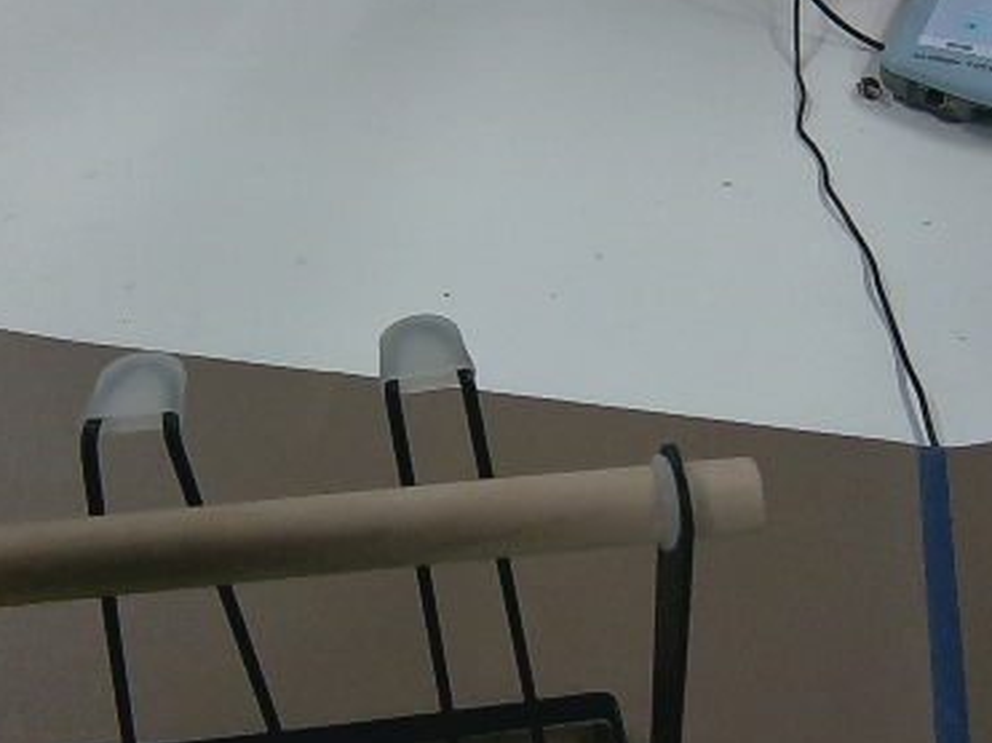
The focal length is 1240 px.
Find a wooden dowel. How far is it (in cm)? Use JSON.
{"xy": [517, 517], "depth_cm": 21.5}
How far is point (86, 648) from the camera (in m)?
0.402
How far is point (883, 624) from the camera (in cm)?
40.6
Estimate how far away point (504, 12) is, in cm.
95.9
